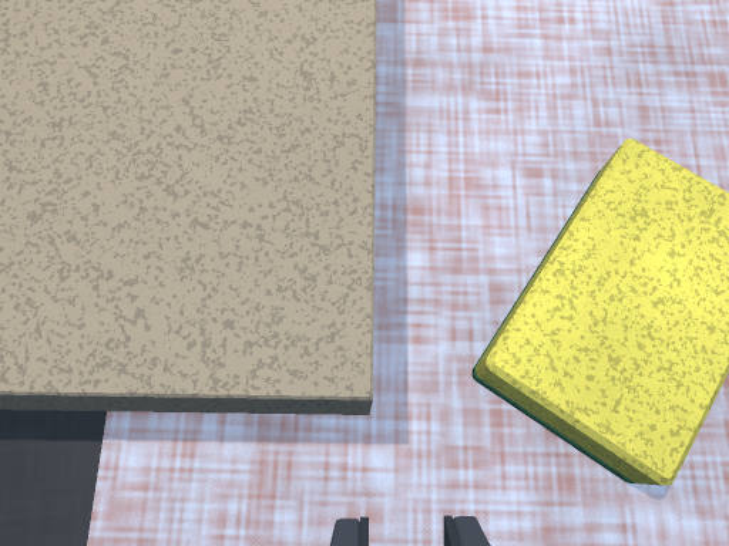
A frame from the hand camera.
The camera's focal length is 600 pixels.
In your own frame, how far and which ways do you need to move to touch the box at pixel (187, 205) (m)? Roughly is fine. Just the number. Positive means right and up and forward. [-0.06, 0.07, 0.05]
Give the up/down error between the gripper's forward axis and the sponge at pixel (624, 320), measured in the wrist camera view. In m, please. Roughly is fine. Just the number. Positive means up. 0.03
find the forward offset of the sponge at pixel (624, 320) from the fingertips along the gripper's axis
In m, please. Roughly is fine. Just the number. 0.06
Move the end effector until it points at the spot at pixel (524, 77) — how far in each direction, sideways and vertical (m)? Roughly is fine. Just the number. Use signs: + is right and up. [0.06, 0.11]
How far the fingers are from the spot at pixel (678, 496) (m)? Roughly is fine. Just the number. 0.11
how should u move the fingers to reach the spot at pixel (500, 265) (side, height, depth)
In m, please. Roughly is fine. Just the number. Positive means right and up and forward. [0.04, 0.04, 0.10]
